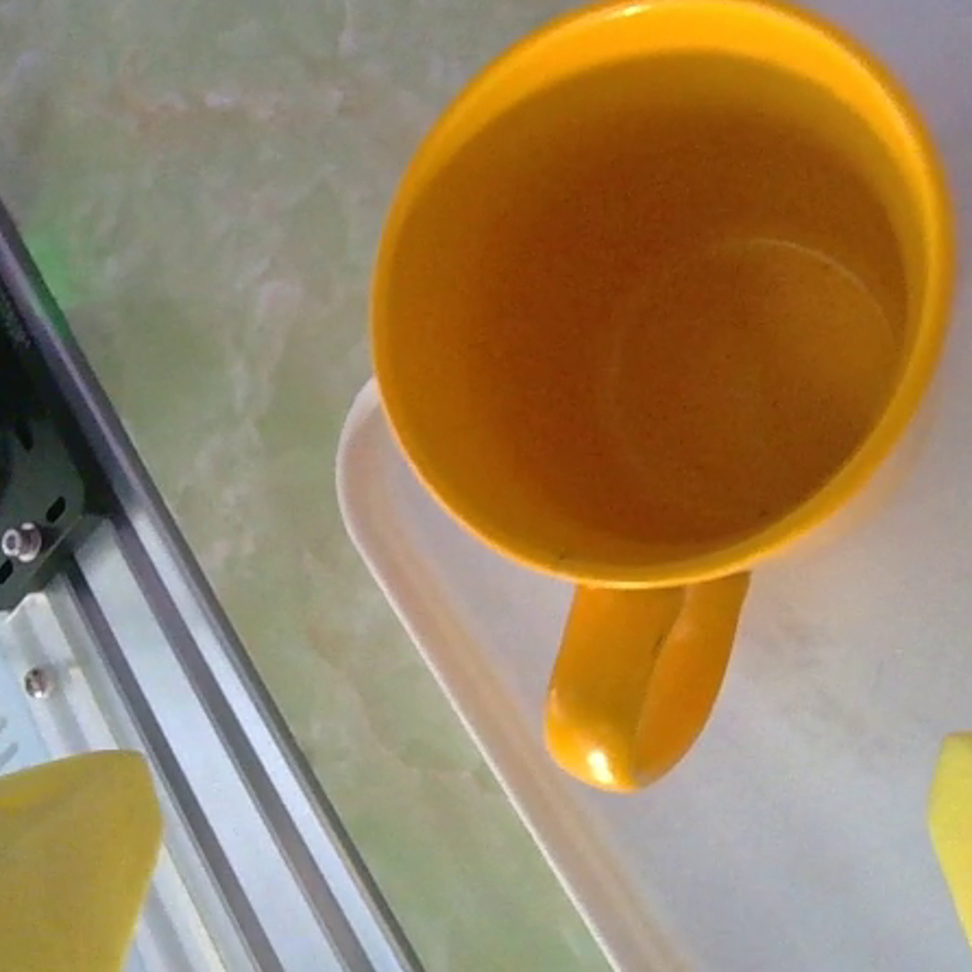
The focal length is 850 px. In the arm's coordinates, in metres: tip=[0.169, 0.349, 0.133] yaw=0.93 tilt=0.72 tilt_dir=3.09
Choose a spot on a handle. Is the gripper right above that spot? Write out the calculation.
Handle: pixel (644, 654)
Where the gripper would land: (664, 720)
Error right in the image ≈ -0.001 m
Error up in the image ≈ 0.010 m
Image right, in the arm's axes = (cos(yaw), sin(yaw)) = (cos(0.93), sin(0.93)) = (0.598, 0.802)
Image up, in the arm's axes = (-sin(yaw), cos(yaw)) = (-0.802, 0.598)
Move = error right × image right + error up × image up = -0.001 × (0.598, 0.802) + 0.010 × (-0.802, 0.598) = (-0.009, 0.005) m
Goal = tip + move = (0.169, 0.349) + (-0.009, 0.005) = (0.160, 0.354) m
Distance to move = √((-0.009)² + 0.005²) = 0.010 m
Lined up (within 0.02 m)? 0.010 < 0.02, so yes
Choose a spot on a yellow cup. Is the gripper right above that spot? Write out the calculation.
Yellow cup: pixel (663, 286)
Where the gripper would land: (664, 720)
Error right in the image ≈ -0.014 m
Error up in the image ≈ 0.088 m
Image right, in the arm's axes = (cos(yaw), sin(yaw)) = (cos(0.93), sin(0.93)) = (0.598, 0.802)
Image up, in the arm's axes = (-sin(yaw), cos(yaw)) = (-0.802, 0.598)
Move = error right × image right + error up × image up = -0.014 × (0.598, 0.802) + 0.088 × (-0.802, 0.598) = (-0.079, 0.041) m
Goal = tip + move = (0.169, 0.349) + (-0.079, 0.041) = (0.090, 0.390) m
Distance to move = √((-0.079)² + 0.041²) = 0.089 m
Lined up (within 0.02 m)? 0.089 ≥ 0.02, so no
